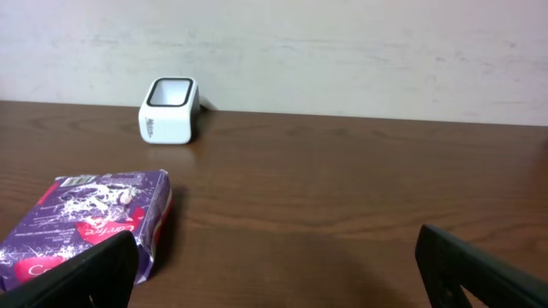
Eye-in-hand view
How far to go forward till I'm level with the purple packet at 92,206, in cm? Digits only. 14.6
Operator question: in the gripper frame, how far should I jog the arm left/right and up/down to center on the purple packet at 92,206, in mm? 173 left; 86 down
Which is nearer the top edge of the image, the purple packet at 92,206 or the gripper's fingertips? the purple packet at 92,206
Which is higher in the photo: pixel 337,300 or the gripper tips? the gripper tips
